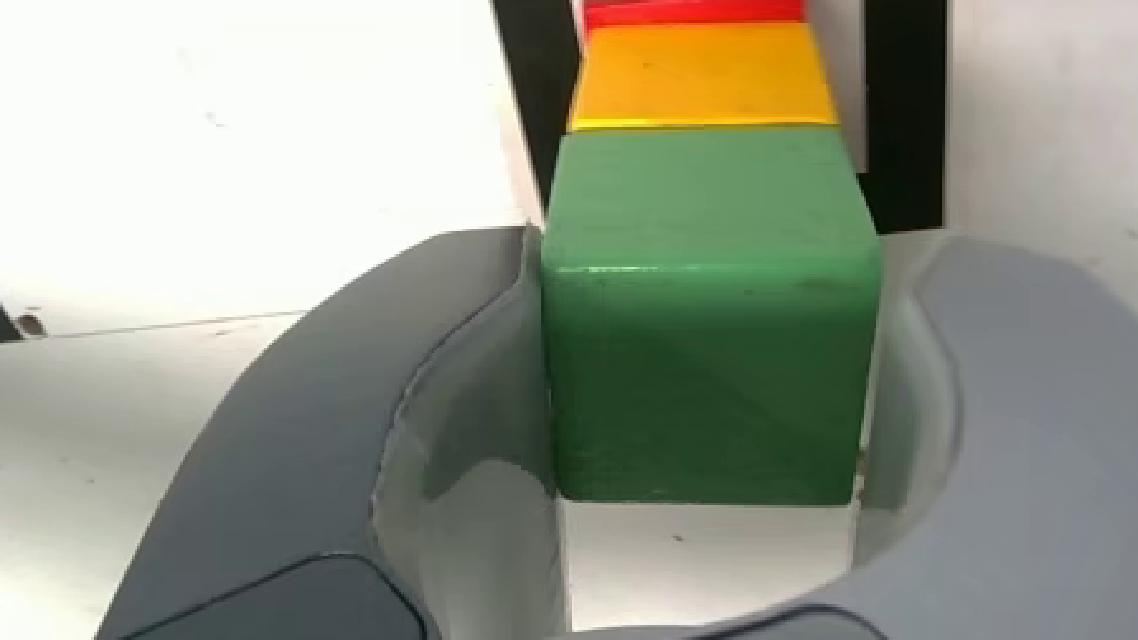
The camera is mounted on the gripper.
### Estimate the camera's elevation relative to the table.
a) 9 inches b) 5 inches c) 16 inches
a

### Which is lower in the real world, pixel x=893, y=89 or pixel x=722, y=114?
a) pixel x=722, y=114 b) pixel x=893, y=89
b

